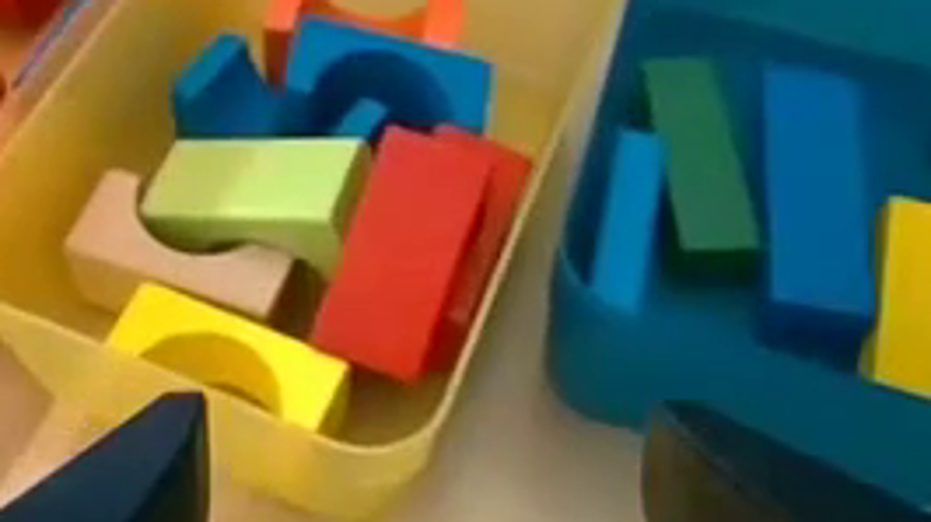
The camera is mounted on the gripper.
**Question:** In a horizontally flipped copy of this photo, is the red block at (414, 215) to the left or right of the pale green block at (236, 190)?
**Answer:** left

**Question:** If you sort the pale green block at (236, 190) and the red block at (414, 215) by x ascending, which is at index 0, the red block at (414, 215) or the pale green block at (236, 190)?
**Answer:** the pale green block

